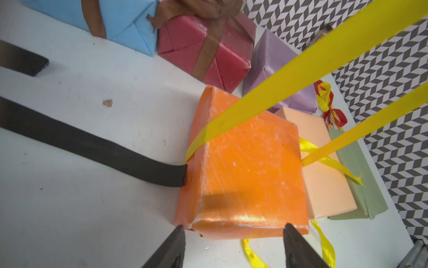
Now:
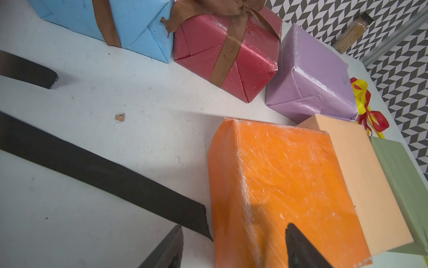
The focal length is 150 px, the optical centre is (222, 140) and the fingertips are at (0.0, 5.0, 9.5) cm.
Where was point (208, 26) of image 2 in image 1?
[190, 25]
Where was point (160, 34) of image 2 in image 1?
[145, 29]
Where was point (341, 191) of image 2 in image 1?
[296, 170]
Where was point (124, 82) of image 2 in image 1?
[110, 71]
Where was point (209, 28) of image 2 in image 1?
[191, 27]
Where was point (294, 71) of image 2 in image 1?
[265, 69]
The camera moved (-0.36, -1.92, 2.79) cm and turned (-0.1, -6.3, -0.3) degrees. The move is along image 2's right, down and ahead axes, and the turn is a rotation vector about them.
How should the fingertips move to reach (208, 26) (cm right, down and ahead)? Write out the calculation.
Match in image 1: (190, 25)
Lens distortion: small
With the camera's turn undone = (190, 25) rotated by (0.1, 6.3, 0.3) degrees = (207, 26)
Shift in x = 207 - 208 = -1 px, too small to triangulate
Estimated depth ≈ 17.5 cm
Right of the camera ≈ -1.7 cm
Down from the camera ≈ -12.5 cm
From the fingertips = (right, down, depth) - fingertips = (-1.7, -12.5, 17.5) - (0.0, 5.0, 9.5) = (-1.7, -17.5, 8.0) cm
Between the fingers? no
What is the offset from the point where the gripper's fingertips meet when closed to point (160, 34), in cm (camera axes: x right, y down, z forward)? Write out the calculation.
Match in image 1: (145, 29)
Lens distortion: small
With the camera's turn undone = (145, 29) rotated by (0.1, 6.3, 0.3) degrees = (165, 34)
Shift in x = 165 - 160 = 5 px, too small to triangulate
Estimated depth ≈ 18.5 cm
Right of the camera ≈ -7.7 cm
Down from the camera ≈ -12.2 cm
From the fingertips = (right, down, depth) - fingertips = (-7.7, -12.2, 18.5) - (0.0, 5.0, 9.5) = (-7.7, -17.2, 9.0) cm
Between the fingers? no
